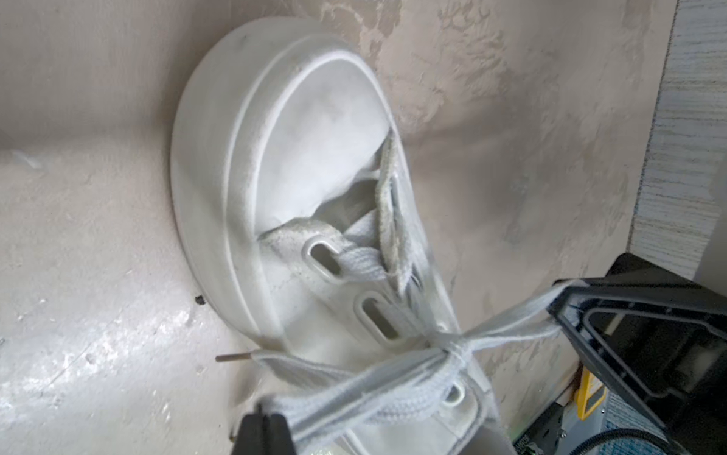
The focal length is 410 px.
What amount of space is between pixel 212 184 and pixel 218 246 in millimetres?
21

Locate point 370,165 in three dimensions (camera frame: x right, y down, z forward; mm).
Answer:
(1, -24, 169)

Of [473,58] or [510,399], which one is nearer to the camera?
[473,58]

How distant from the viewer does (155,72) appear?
13.4 centimetres

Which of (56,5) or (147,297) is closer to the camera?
(56,5)

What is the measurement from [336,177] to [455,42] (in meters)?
0.152

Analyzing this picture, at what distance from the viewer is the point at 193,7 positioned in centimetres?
13.9

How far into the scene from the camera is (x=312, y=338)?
151mm

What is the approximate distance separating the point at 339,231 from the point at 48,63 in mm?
113

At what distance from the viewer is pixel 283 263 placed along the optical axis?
14.1 cm

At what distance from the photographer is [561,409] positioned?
58.8 cm

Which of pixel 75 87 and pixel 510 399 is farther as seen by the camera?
pixel 510 399

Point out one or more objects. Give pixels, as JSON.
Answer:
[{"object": "knot", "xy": [452, 355]}]

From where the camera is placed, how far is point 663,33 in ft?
1.724

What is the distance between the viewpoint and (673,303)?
0.231 m

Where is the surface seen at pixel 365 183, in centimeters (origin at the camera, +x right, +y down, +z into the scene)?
(-0.1, -1.7, 17.3)

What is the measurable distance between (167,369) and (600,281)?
0.215 metres

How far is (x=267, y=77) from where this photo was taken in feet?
0.408
